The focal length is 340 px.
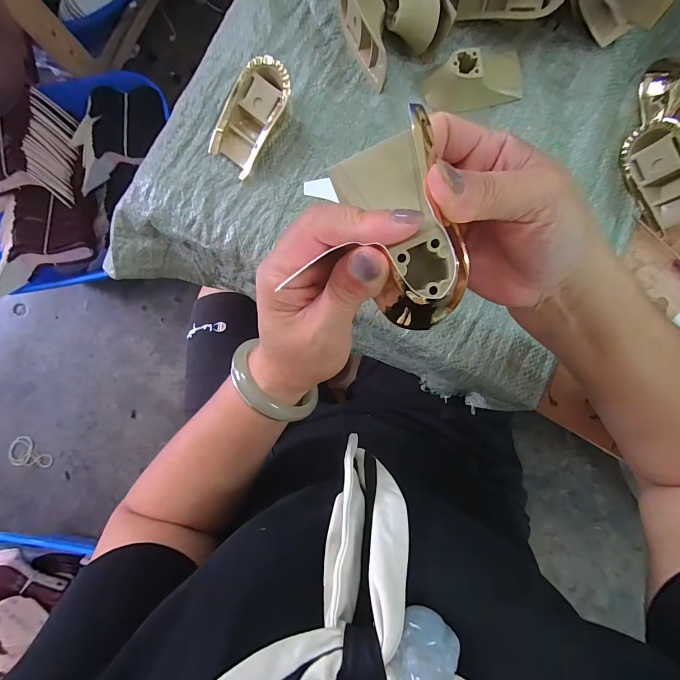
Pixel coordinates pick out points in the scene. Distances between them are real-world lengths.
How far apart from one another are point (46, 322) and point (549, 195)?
134.2 centimetres

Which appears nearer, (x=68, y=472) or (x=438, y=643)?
(x=438, y=643)

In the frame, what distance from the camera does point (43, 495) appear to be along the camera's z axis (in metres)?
1.065

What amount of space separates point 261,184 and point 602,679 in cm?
38.5

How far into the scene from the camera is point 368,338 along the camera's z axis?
376mm

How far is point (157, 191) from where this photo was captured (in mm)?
320

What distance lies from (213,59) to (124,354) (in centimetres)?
96.4

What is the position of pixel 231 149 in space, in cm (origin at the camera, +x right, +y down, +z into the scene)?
(-9.9, -17.4, 31.3)

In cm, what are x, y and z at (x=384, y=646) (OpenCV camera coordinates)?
(2.0, 13.7, 15.4)

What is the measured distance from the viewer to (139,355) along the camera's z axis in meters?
1.053

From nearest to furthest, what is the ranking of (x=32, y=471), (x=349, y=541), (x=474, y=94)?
(x=349, y=541)
(x=474, y=94)
(x=32, y=471)

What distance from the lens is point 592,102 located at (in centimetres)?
29.8

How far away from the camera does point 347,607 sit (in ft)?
0.573

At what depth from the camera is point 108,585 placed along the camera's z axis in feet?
0.718

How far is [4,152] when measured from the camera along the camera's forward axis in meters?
0.832

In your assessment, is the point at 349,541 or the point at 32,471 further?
the point at 32,471

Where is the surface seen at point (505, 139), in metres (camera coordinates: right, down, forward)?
(0.081, -0.098, 0.167)

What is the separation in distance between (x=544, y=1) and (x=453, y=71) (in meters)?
0.095

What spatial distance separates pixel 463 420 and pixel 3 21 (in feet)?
4.287

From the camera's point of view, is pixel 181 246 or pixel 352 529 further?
pixel 181 246

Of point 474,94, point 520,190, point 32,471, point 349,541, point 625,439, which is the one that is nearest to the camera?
point 520,190

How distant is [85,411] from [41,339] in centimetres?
26.6

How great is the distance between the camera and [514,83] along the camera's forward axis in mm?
305
